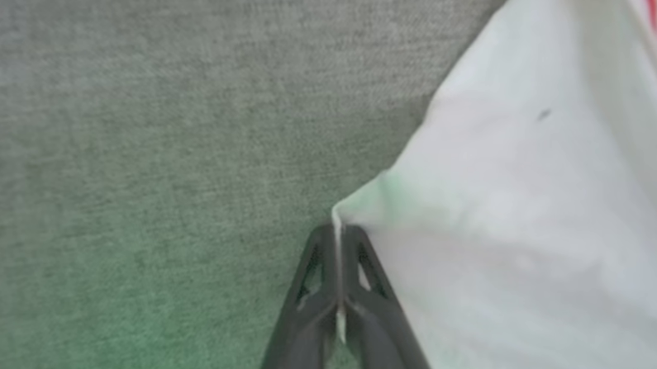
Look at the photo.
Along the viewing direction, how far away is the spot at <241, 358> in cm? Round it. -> ~10 centimetres
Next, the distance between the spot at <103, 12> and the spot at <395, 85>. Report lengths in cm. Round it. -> ~7 centimetres
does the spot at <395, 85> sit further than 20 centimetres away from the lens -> nope
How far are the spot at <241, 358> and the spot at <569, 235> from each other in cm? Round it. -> ~9 centimetres
